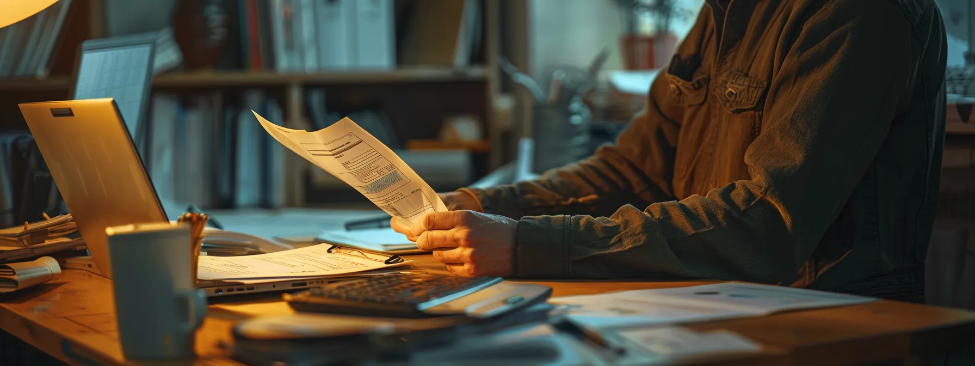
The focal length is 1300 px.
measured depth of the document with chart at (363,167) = 1.38 meters
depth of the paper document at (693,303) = 1.19 meters
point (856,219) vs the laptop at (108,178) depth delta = 0.22 meters
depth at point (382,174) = 1.39 meters
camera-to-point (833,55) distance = 1.41 meters
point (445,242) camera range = 1.38 meters
